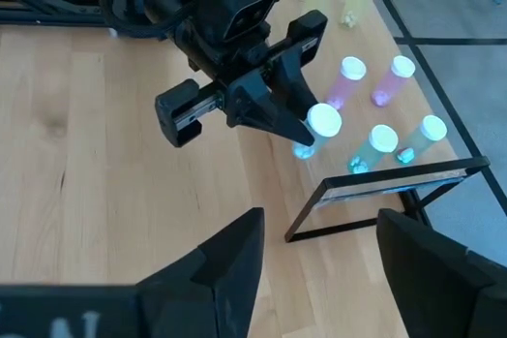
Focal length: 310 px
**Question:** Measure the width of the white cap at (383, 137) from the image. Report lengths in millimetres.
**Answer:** 28 millimeters

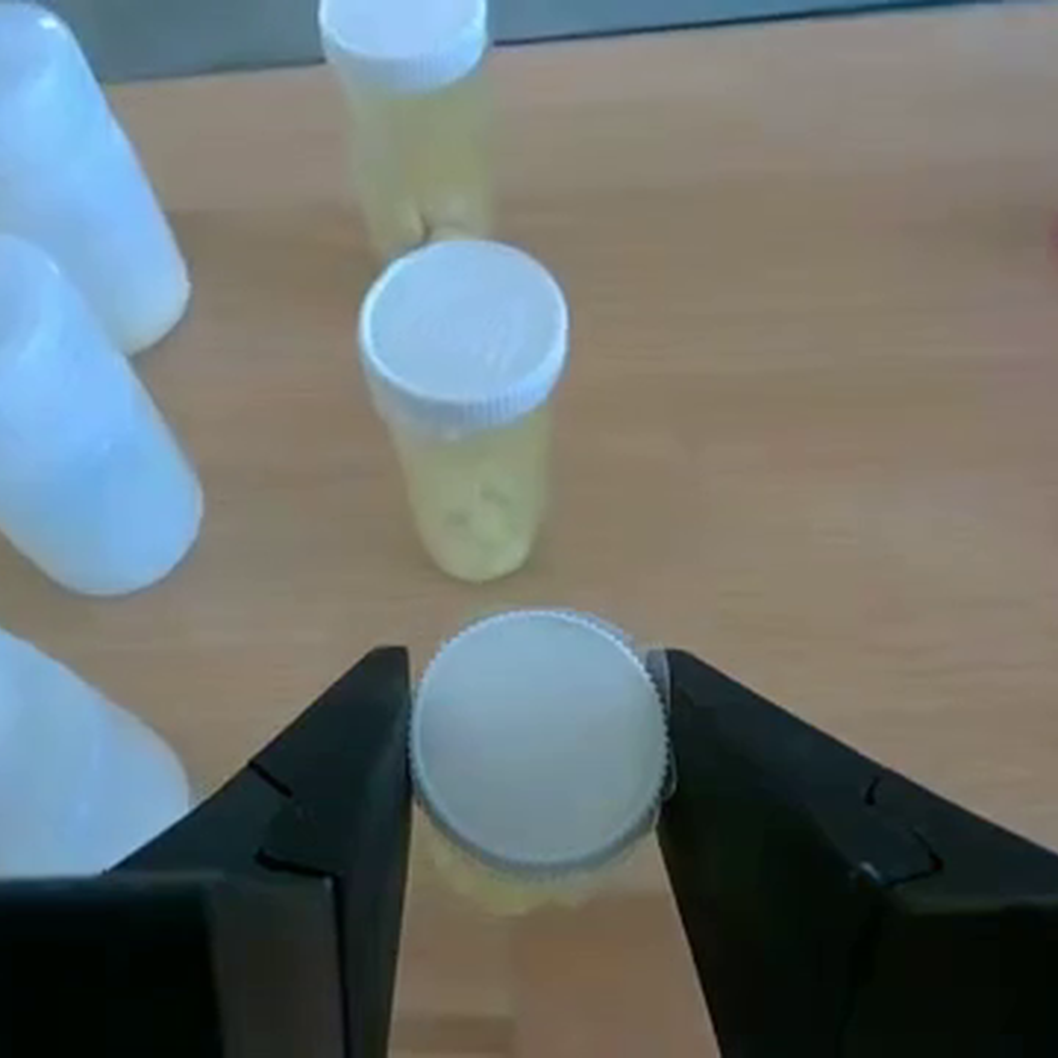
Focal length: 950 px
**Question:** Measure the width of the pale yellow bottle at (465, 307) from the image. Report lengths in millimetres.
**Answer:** 22 millimeters

